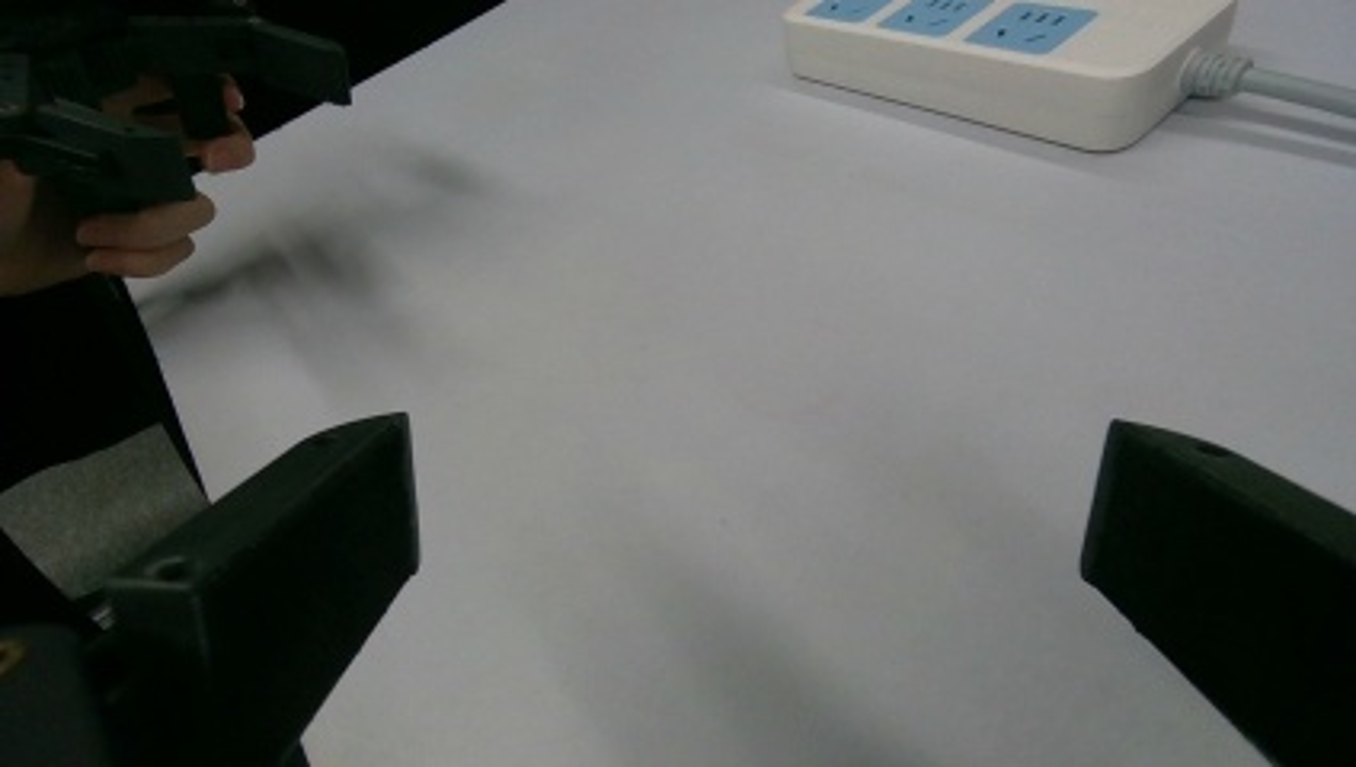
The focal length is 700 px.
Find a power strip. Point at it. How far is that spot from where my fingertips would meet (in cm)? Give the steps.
Where the fingertips would meet: at (731, 423), depth ≈ 11.2 cm
Power strip: at (1060, 71), depth ≈ 23.3 cm
Ahead = object depth - fingertip depth = 23.3 - 11.2 = 12.1 cm
Right of the fingertips ≈ 12.0 cm
Down from the fingertips ≈ -11.2 cm
Straight-line distance = √(ahead² + right² + down²) = √(12.1² + 12.0² + (-11.2)²) = 20.4 cm
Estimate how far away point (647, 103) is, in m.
0.367
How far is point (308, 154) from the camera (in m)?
0.459
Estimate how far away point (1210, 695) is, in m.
0.074
